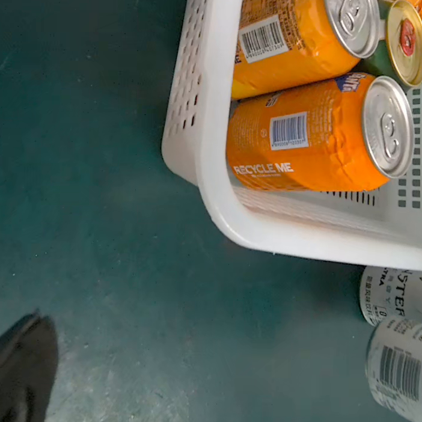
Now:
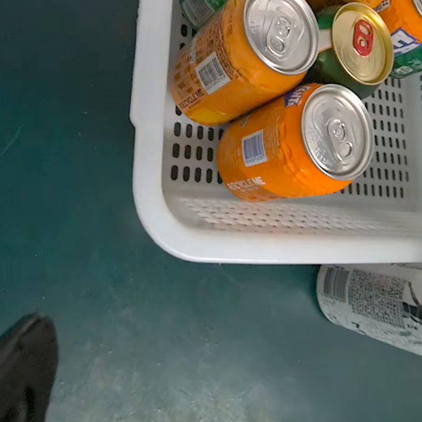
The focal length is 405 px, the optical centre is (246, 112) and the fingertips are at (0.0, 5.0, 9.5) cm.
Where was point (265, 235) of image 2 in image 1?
[306, 227]
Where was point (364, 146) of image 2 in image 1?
[404, 147]
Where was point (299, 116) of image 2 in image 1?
[359, 103]
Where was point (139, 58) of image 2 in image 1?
out of view
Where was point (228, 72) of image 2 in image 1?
[289, 40]
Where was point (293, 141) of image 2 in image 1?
[351, 128]
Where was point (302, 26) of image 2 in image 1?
[367, 9]
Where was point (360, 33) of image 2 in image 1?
[406, 32]
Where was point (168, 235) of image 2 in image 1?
[228, 212]
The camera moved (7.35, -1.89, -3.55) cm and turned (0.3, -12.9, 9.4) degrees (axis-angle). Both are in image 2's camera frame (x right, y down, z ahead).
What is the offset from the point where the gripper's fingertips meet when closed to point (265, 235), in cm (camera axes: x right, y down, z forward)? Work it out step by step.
In image 1: (306, 227)
Lens distortion: small
Corrected for the turn = (306, 227) rotated by (-0.3, 12.9, -9.4) degrees = (424, 217)
Shift in x = 424 − 265 = 159 px
Pixels from centre = 424 − 246 = 178 px
Depth = (focal length × move right − pixels from centre × move ahead) ÷ shift = (405 × 7.35 − 178 × (-3.55)) ÷ 159 = (2976.75 − (-631.9)) ÷ 159 = 3608.65 ÷ 159 = 22.7 cm
Right of the camera ≈ 1.1 cm
Down from the camera ≈ 6.5 cm
From the fingertips = (right, down, depth) − fingertips = (1.1, 6.5, 22.7) − (0.0, 5.0, 9.5) = (1.1, 1.5, 13.2) cm
Between the fingers? no
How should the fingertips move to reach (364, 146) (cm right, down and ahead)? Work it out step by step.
In image 1: (404, 147)
Lens distortion: small
Corrected for the turn = (404, 147) rotated by (-0.3, 12.9, -9.4) degrees = (526, 116)
Shift in x = 526 − 364 = 162 px
Pixels from centre = 526 − 246 = 280 px
Depth = (focal length × move right − pixels from centre × move ahead) ÷ shift = (405 × 7.35 − 280 × (-3.55)) ÷ 162 = (2976.75 − (-994)) ÷ 162 = 3970.75 ÷ 162 = 24.5 cm
Right of the camera = (x − centre x) × depth ÷ focal length = (364 − 246) × 24.5 ÷ 405 = 7.1 cm
Down from the camera = (y − centre y) × depth ÷ focal length = (146 − 112) × 24.5 ÷ 405 = 2.1 cm
From the fingertips = (right, down, depth) − fingertips = (7.1, 2.1, 24.5) − (0.0, 5.0, 9.5) = (7.1, -2.9, 15.0) cm
Between the fingers? no
